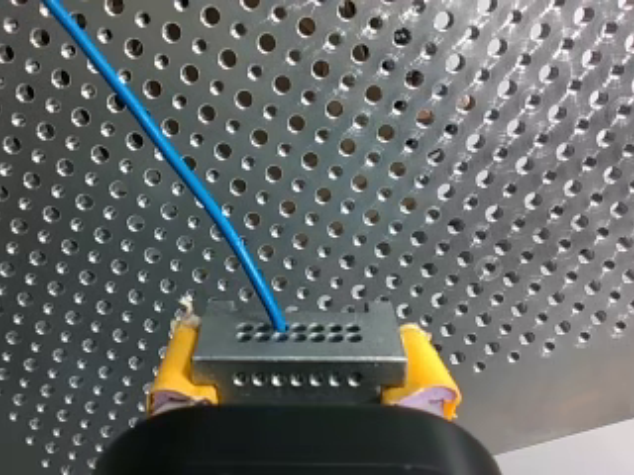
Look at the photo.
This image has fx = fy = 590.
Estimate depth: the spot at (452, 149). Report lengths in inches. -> The spot at (452, 149) sits about 12.0 inches away.
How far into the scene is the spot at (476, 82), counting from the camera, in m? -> I'd say 0.293 meters.
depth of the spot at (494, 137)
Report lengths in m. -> It's roughly 0.303 meters from the lens.
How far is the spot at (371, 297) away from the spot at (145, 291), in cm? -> I get 12.8 centimeters.
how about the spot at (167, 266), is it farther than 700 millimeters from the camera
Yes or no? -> No
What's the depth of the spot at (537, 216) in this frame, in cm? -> The depth is 31.8 centimeters.
